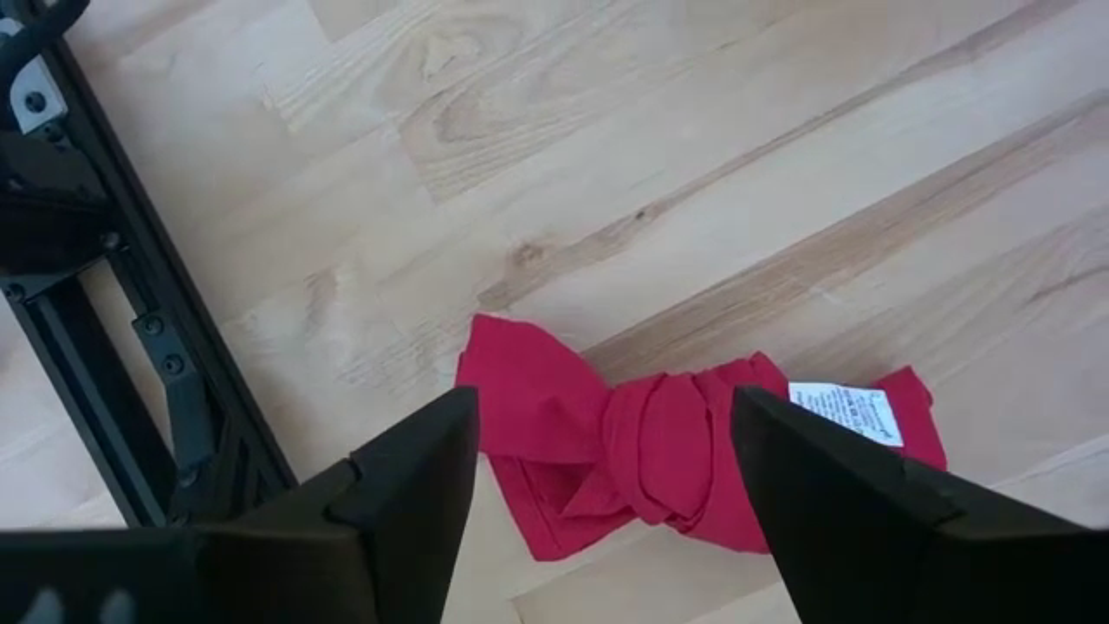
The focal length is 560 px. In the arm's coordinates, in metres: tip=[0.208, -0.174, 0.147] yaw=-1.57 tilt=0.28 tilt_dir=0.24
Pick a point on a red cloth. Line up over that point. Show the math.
Red cloth: pixel (614, 456)
Going straight down, the gripper lands at: (604, 330)
Offset right in the image ≈ 0.004 m
Offset up in the image ≈ -0.046 m
Image right, in the arm's axes = (cos(yaw), sin(yaw)) = (cos(-1.57), sin(-1.57)) = (0.001, -1.000)
Image up, in the arm's axes = (-sin(yaw), cos(yaw)) = (1.000, 0.001)
Move = offset right × image right + offset up × image up = 0.004 × (0.001, -1.000) + (-0.046) × (1.000, 0.001) = (-0.046, -0.004) m
Target = tip + move = (0.208, -0.174) + (-0.046, -0.004) = (0.162, -0.178) m
Length of the move = √((-0.046)² + (-0.004)²) = 0.046 m
Already lined up (within 0.02 m)? 0.046 ≥ 0.02, so no
